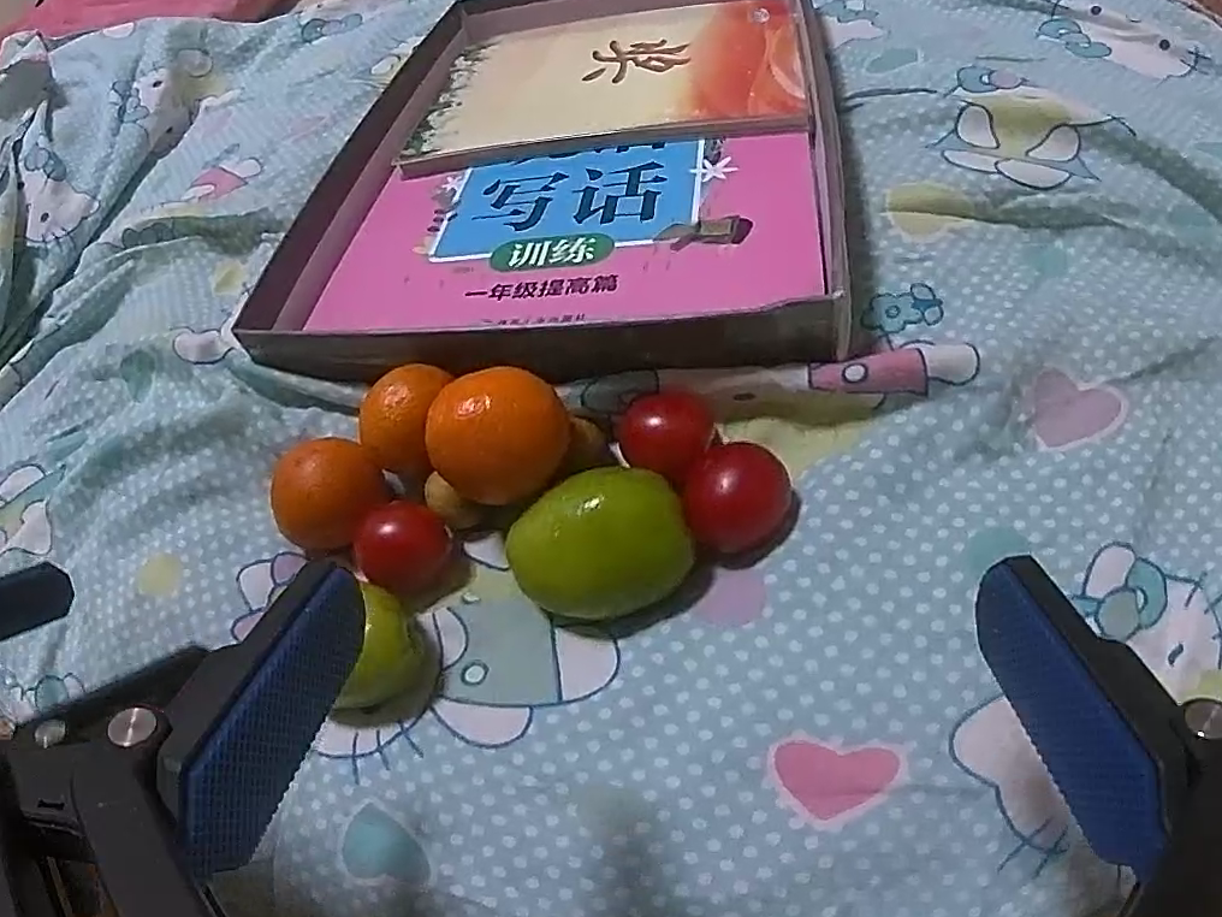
Q1. Tell me the width of the orange seen at (x=499, y=429) in the real world.
A1. Looks like 41 millimeters.

Q2. Distance of the orange seen at (x=499, y=429) from the lens?
A2. The camera is 198 millimeters from the orange seen at (x=499, y=429).

Q3. what is distance of the green fruit seen at (x=599, y=548) to the camera
A3. 191 millimeters, roughly.

